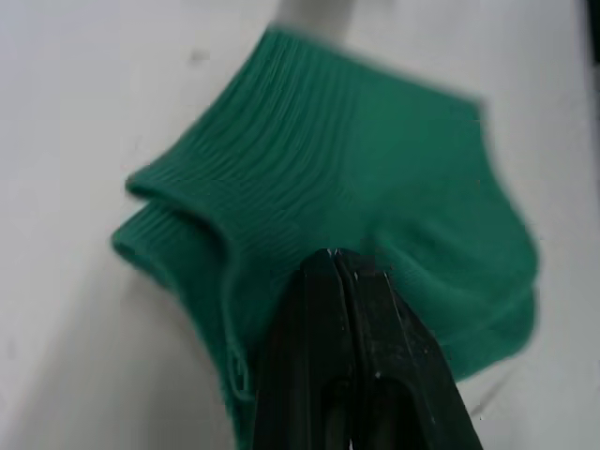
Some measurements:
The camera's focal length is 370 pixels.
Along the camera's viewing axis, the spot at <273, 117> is 4.6 in out.
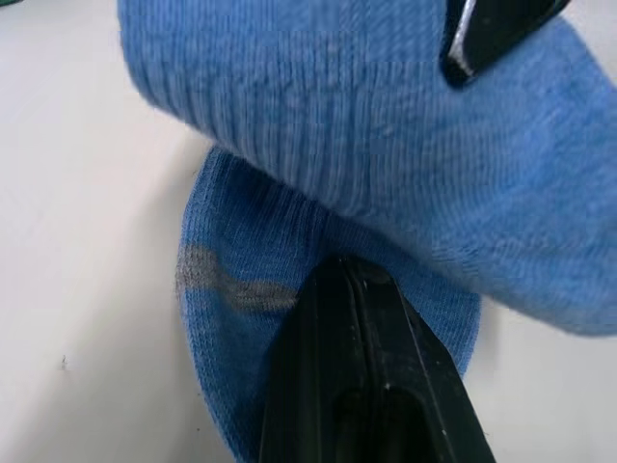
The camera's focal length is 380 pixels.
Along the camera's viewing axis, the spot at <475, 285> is 2.4 in out.
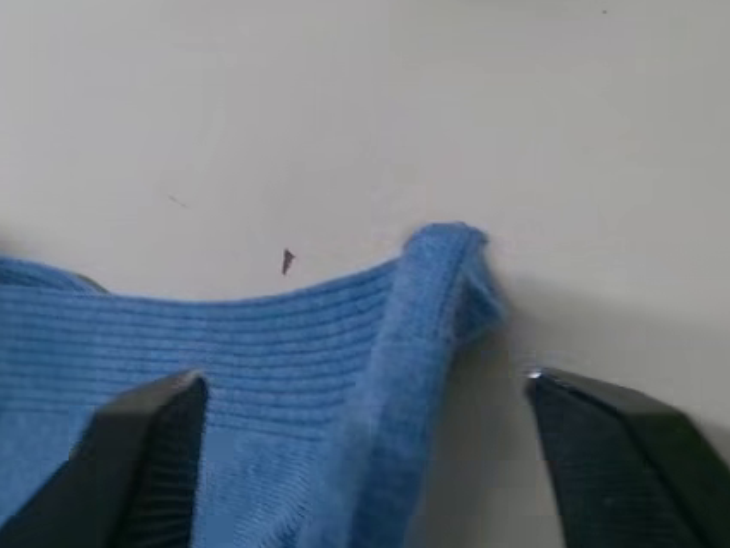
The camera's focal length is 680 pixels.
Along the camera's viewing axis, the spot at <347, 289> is 6.1 in out.
